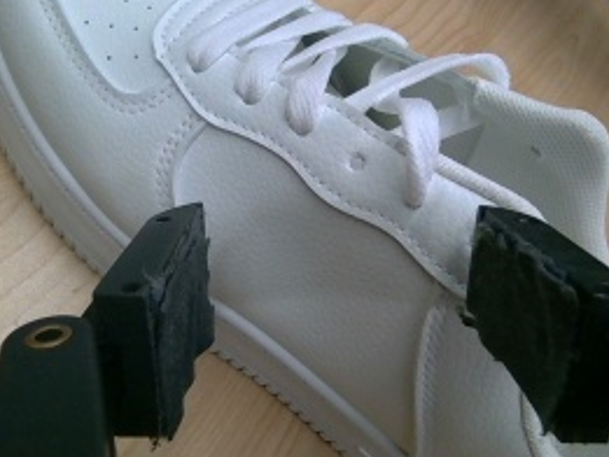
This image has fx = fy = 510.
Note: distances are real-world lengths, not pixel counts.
Measure the straight-line distance from point (x=101, y=96) to point (x=26, y=103). 0.027 meters
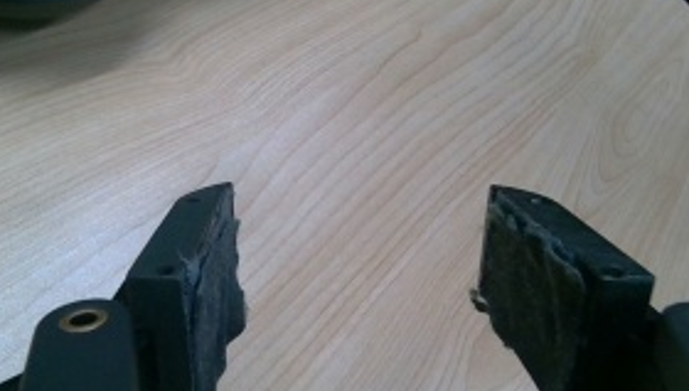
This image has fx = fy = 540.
Measure the straight-line distance from point (x=136, y=301) to point (x=269, y=124). 0.158 meters
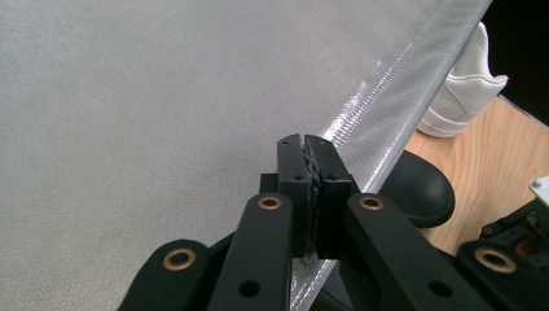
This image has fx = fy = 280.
Measure the straight-line distance from point (x=166, y=114) to point (x=163, y=224). 0.067 meters
